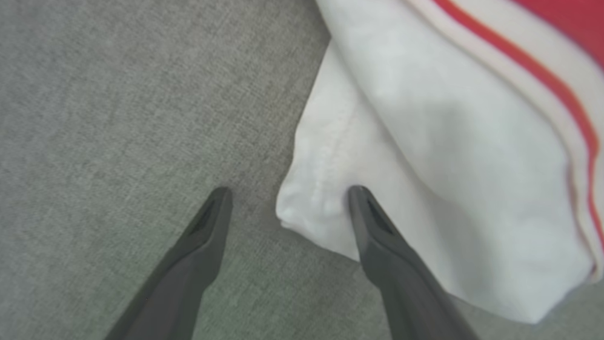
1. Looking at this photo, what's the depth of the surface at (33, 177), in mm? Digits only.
95
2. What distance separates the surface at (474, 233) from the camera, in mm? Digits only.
93
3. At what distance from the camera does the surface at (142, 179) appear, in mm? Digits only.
98
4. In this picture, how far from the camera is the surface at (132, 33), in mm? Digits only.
95
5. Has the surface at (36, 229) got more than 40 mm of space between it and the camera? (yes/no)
yes
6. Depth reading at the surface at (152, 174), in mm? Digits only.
98
